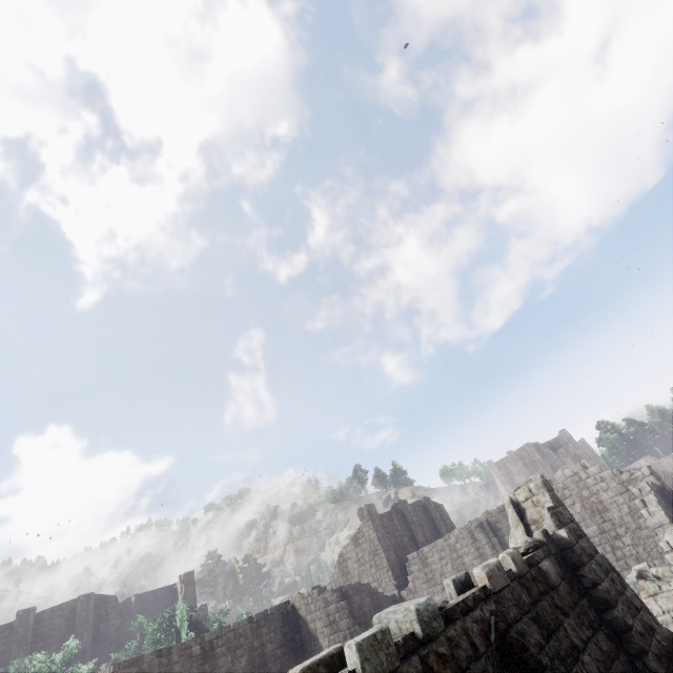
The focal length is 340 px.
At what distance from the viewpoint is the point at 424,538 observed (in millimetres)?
32531

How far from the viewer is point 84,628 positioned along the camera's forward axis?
30.5 m

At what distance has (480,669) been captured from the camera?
4184 millimetres

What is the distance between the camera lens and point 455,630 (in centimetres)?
434

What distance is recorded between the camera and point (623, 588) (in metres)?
7.33

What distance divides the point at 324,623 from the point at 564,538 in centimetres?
1795

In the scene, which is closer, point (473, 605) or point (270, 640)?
point (473, 605)

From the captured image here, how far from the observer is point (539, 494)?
851 centimetres

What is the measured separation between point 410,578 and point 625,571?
14310mm

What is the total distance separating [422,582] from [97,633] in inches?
1191

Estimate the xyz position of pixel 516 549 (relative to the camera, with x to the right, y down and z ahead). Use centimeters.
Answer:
(332, 393, 620)

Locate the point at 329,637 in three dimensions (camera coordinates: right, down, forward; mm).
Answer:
(-383, 16871, 18844)

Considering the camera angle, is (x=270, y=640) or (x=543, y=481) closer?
(x=543, y=481)

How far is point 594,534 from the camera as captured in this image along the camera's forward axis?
733 inches

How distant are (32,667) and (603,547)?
122 feet

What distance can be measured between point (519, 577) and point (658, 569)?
30.3 feet

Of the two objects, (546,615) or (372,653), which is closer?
(372,653)

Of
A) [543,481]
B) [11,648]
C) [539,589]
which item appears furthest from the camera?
[11,648]

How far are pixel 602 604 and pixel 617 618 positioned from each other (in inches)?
11.1

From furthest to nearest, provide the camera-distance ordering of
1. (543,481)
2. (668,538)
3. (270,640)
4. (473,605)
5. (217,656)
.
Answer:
1. (270,640)
2. (217,656)
3. (668,538)
4. (543,481)
5. (473,605)

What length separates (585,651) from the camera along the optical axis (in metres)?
5.67

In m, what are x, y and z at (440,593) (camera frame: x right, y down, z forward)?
(7.46, 18.53, 24.25)

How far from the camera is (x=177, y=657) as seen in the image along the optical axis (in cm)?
1700
